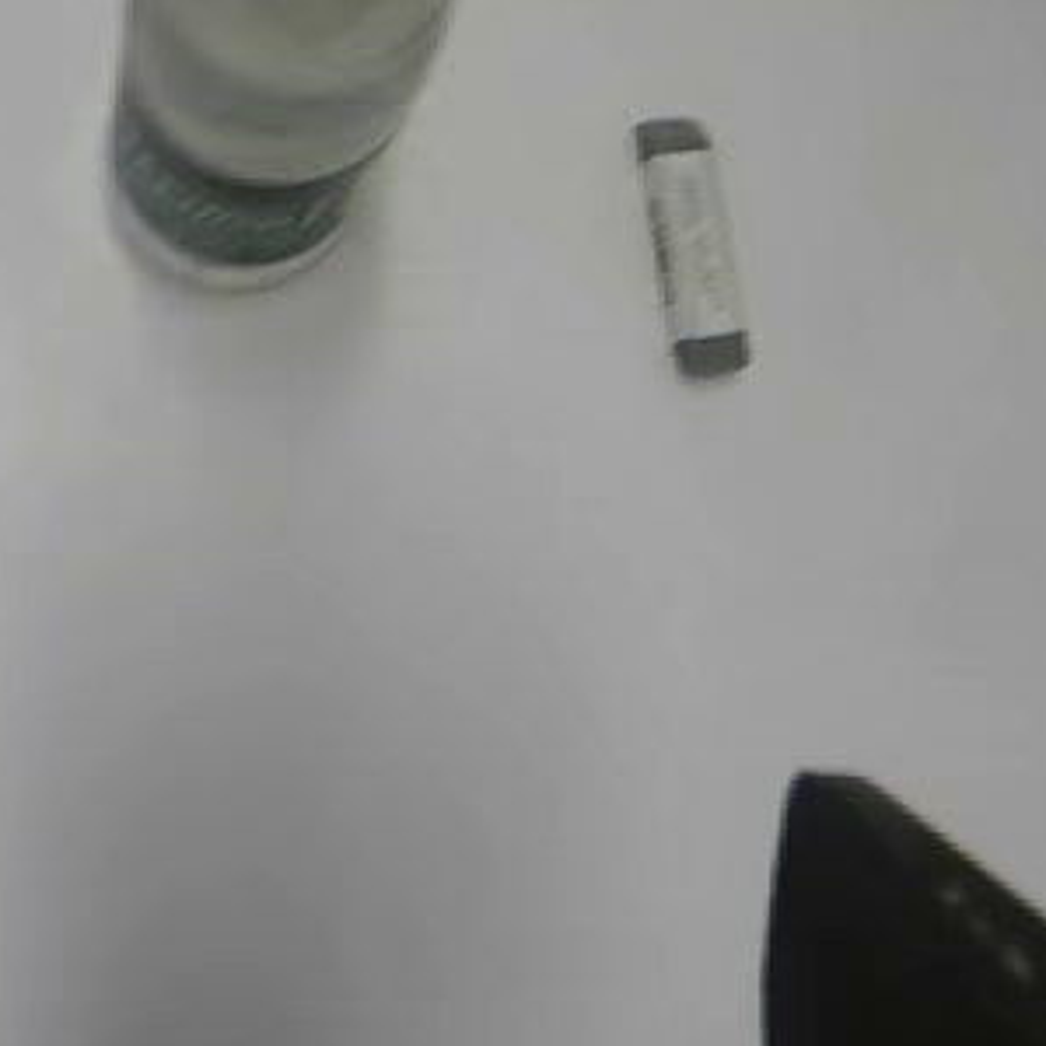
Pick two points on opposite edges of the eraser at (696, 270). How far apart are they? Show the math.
Physical span ≈ 6.3 cm
Edges: (671, 119), (714, 378)
Apparent span = √((714 - 671)² + (378 - 119)²) = 263 px
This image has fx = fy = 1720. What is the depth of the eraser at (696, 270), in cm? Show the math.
Distance from the camera = focal length × physical span / apparent span = 1720 × 6.3 / 263 = 41.2 cm
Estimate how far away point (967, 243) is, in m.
0.43
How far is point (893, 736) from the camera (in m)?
0.40
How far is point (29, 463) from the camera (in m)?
0.38
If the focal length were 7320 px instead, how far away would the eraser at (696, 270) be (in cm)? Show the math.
Distance from the camera = focal length × physical span / apparent span = 7320 × 6.3 / 263 = 175.3 cm
